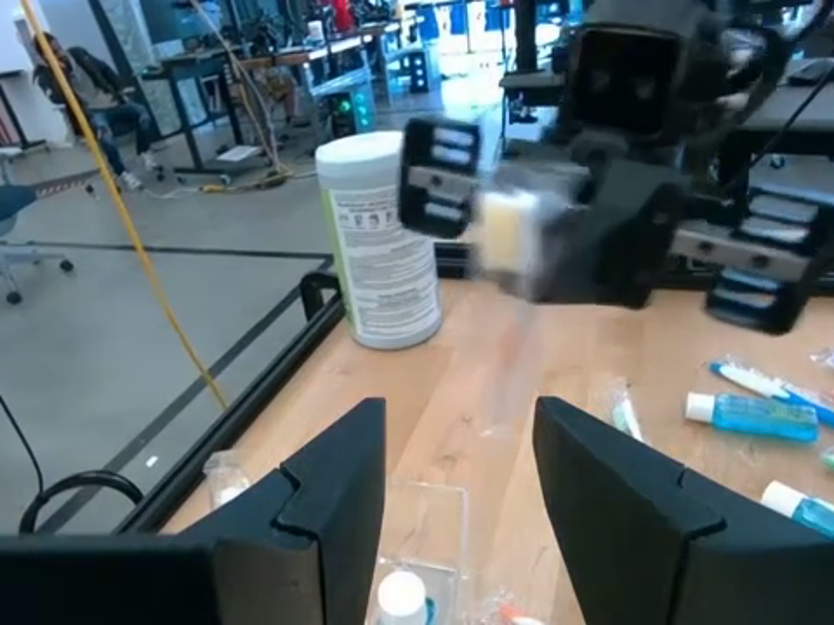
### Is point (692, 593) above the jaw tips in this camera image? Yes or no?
No.

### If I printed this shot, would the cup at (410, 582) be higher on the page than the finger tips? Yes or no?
No.

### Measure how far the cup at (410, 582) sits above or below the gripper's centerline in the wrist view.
Just 15.6 cm down.

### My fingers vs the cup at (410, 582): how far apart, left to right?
I'd say 0.8 cm to the left.

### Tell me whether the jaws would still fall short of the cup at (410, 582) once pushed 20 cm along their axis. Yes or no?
no

